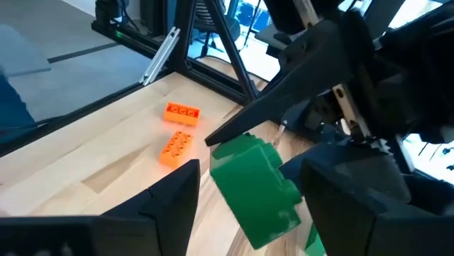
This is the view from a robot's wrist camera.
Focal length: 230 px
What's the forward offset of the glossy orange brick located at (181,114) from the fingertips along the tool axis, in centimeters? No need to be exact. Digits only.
32
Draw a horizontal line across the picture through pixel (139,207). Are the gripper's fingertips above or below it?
above
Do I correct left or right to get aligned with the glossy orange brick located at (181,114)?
left
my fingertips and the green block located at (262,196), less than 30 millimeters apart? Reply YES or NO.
YES
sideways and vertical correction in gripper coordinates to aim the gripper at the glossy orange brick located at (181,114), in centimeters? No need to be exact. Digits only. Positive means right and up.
(-11, -7)
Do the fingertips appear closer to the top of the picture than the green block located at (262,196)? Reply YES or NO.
YES
